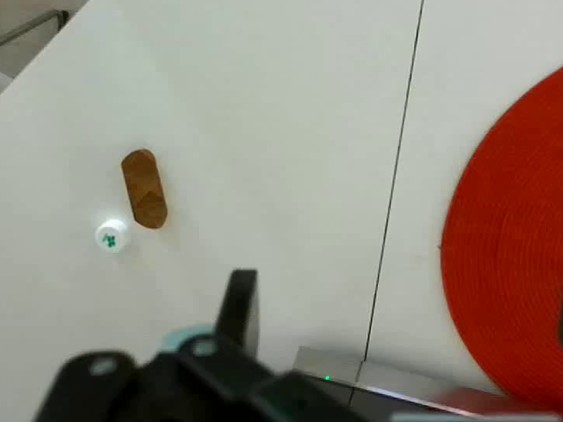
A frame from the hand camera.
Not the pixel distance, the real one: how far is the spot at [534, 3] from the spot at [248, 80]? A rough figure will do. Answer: Around 25 cm
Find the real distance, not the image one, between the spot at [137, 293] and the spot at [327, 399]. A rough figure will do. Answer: Around 56 cm
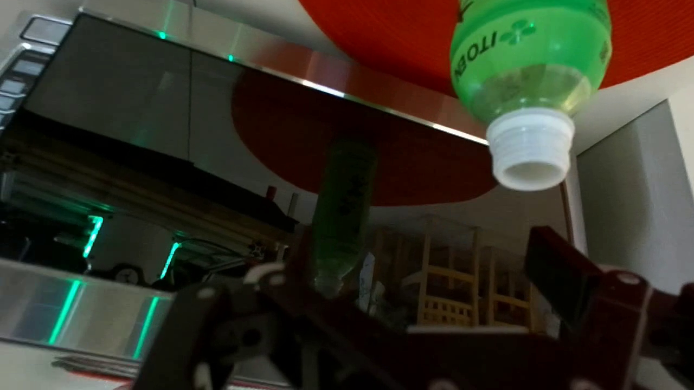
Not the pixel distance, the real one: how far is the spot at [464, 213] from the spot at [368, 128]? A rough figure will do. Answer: Around 12 cm
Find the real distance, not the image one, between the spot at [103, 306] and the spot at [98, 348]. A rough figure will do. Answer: Around 2 cm
